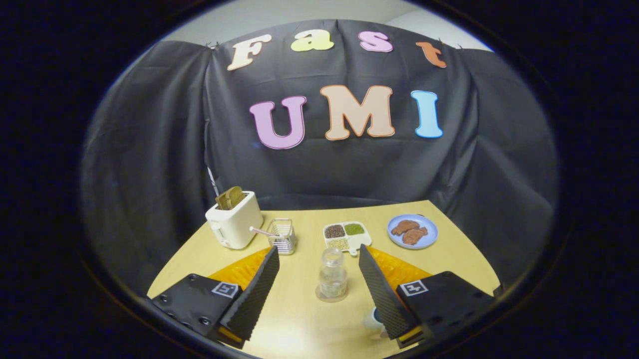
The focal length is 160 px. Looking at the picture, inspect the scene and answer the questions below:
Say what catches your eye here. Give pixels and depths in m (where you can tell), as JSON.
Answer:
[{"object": "plate", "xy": [413, 231], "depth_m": 0.479}, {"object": "small basket", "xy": [282, 236]}, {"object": "tabletop", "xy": [299, 324]}, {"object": "toaster", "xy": [234, 224], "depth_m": 0.428}, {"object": "thin translucent coaster", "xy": [331, 295], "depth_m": 0.296}, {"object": "bottle", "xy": [333, 274], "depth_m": 0.259}]

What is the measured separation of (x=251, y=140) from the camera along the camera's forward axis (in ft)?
2.405

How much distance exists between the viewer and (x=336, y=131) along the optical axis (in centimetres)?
70.8

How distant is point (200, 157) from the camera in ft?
2.290

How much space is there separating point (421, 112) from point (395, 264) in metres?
0.857

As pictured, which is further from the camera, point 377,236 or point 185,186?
point 185,186

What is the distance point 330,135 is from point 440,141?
0.593 metres

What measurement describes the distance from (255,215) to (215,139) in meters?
0.559

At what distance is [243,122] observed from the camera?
2.286ft

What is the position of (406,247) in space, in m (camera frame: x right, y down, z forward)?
(0.255, 0.217, 0.428)

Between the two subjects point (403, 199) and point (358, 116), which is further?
point (403, 199)

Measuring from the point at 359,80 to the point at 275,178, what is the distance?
0.697m

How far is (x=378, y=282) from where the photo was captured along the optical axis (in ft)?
0.278

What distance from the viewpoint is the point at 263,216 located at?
2.156 feet

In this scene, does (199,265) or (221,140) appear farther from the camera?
(221,140)

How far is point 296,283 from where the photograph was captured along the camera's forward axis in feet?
1.134

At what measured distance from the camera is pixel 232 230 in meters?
0.422

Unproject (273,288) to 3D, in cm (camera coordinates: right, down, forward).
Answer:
(-12.9, 30.0, 32.4)
